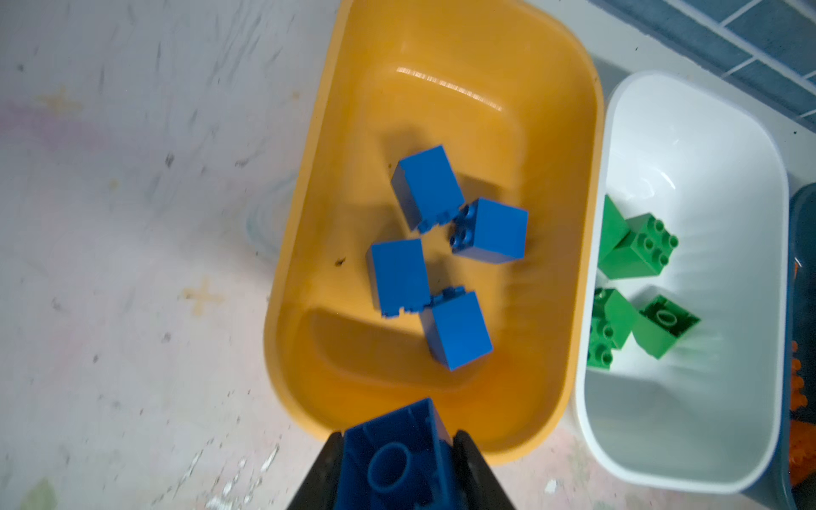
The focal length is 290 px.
- If this photo were rotated 90 degrees clockwise, would the blue brick at (x=398, y=273) be below or above the green block at (x=664, y=323)?
- above
- Scanning the image right to left, which of the blue brick at (x=398, y=273) or the green block at (x=664, y=323) would the arm reach last?
- the blue brick
